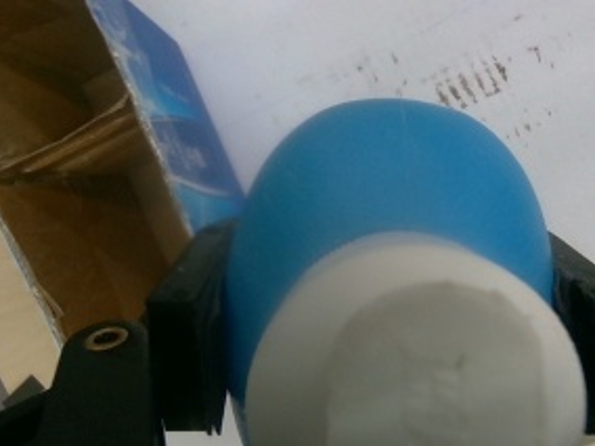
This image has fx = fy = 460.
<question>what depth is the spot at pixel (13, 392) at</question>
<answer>48.3 cm</answer>
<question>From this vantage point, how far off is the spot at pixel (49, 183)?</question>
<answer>31.7 cm</answer>
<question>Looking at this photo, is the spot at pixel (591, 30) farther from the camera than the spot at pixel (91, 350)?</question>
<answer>yes</answer>
